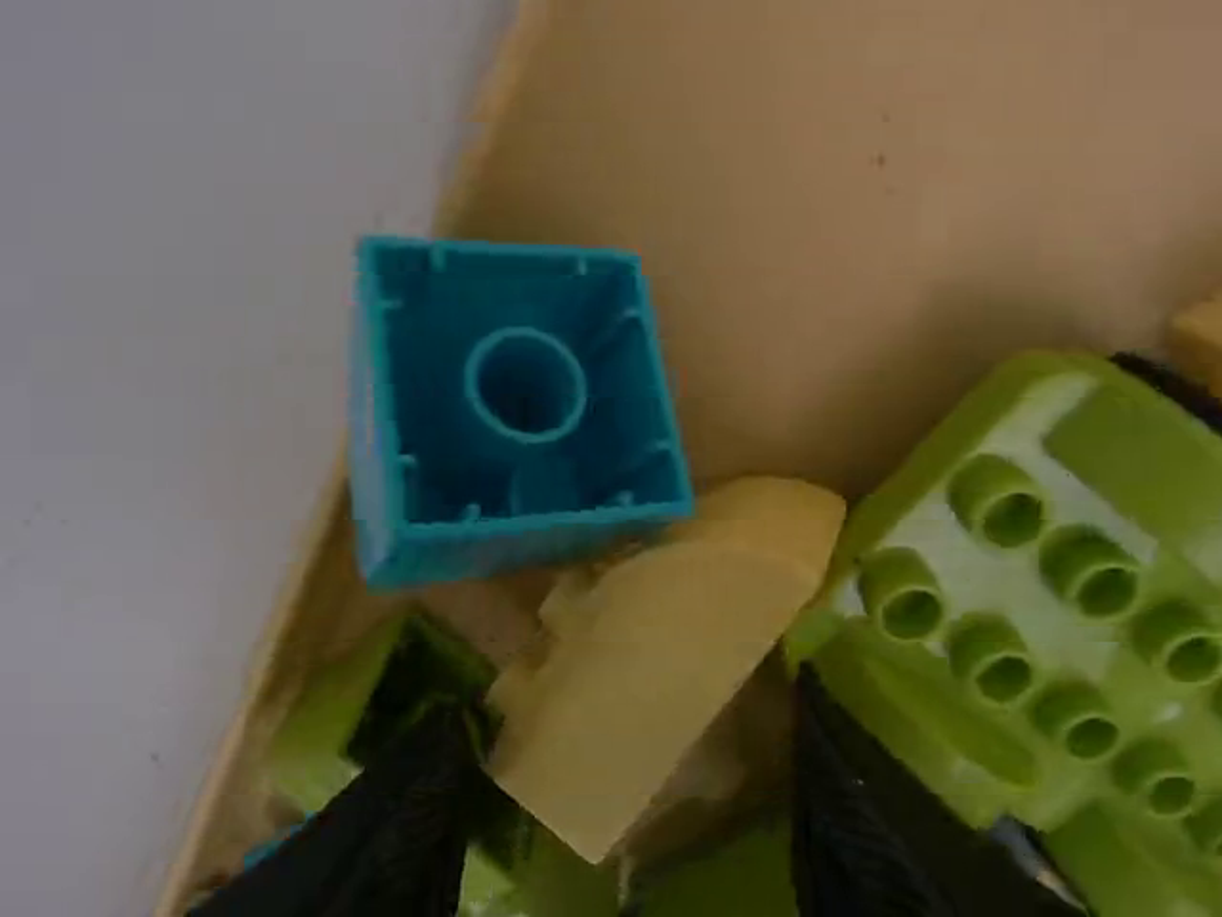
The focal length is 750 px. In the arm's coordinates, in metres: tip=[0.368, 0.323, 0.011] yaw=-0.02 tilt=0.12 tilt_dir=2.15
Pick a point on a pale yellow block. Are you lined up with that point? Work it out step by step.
Pale yellow block: at (655, 640)
Spot straight below the gripper: (631, 736)
Offset right in the image ~ 0.004 m
Offset up in the image ~ 0.016 m
Image right, in the arm's axes = (cos(yaw), sin(yaw)) = (cos(-0.02), sin(-0.02)) = (1.000, -0.020)
Image up, in the arm's axes = (-sin(yaw), cos(yaw)) = (0.020, 1.000)
Move = offset right * image right + offset up * image up = 0.004 * (1.000, -0.020) + 0.016 * (0.020, 1.000) = (0.004, 0.016) m
Goal = tip + move = (0.368, 0.323) + (0.004, 0.016) = (0.372, 0.339) m
Length of the move = sqrt(0.004**2 + 0.016**2) = 0.016 m
Lined up (within 0.02 m)? 0.016 < 0.02, so yes
